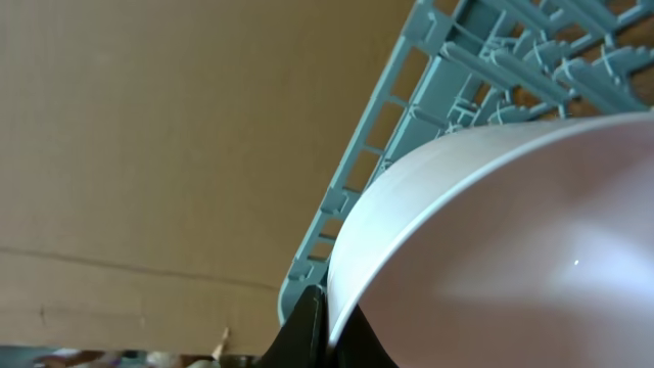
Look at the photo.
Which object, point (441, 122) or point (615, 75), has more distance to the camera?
point (441, 122)
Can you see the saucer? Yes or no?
yes
